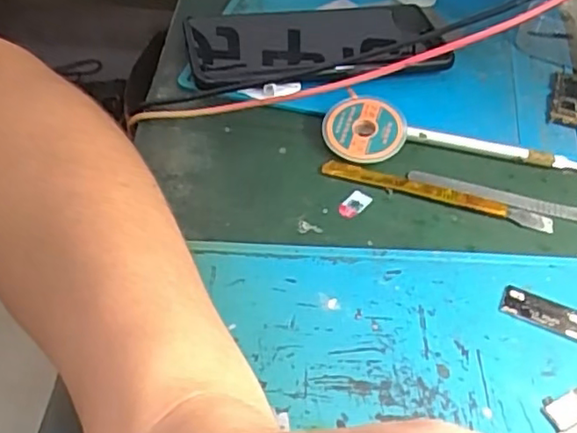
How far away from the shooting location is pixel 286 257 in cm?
28.5

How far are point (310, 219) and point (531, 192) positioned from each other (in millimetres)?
121

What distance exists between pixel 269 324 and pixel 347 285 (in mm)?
40

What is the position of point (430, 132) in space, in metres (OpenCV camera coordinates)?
(0.079, -0.047, 0.344)

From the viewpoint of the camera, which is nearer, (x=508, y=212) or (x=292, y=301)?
(x=292, y=301)

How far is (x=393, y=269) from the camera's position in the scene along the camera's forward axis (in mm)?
282

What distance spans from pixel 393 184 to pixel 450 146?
0.048 metres

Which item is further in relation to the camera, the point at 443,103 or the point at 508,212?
the point at 443,103

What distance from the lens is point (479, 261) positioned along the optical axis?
11.27 inches

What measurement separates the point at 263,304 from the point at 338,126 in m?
0.118

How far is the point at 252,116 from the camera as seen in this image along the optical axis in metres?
0.360

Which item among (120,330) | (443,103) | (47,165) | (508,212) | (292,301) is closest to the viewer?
(120,330)

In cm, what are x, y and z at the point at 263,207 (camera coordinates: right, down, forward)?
(-1.2, -0.4, 30.6)

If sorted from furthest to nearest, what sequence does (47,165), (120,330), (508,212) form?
(508,212) → (47,165) → (120,330)

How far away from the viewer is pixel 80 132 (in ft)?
0.820

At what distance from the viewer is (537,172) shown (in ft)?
1.105

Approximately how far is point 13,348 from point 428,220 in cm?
93.7

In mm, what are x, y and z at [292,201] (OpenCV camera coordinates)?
(2, -7, 310)

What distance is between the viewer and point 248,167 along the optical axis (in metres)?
0.326

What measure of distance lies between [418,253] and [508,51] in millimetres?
210

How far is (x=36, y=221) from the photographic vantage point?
21.9cm

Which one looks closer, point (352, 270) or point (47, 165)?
point (47, 165)

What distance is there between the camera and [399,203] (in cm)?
31.6
